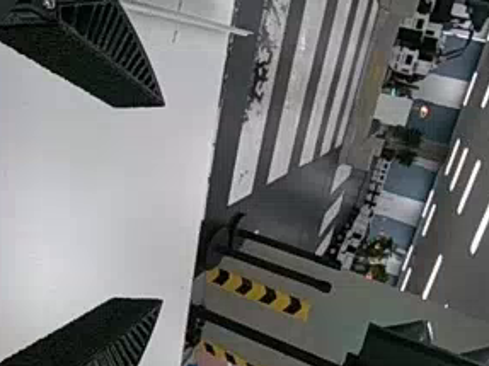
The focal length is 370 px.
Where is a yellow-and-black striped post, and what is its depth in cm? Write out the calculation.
Pixel: (224, 278)
Edges: (209, 273), (309, 313)
Size in pixels = √((309 − 209)² + (313 − 273)²) = 108 px
Real size ≈ 78.0 cm
Depth = focal length × real size / size in pixels = 370 × 78.0 / 108 = 267.2 cm
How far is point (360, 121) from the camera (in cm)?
685.9
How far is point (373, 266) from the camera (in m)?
10.316
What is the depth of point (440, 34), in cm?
879.6
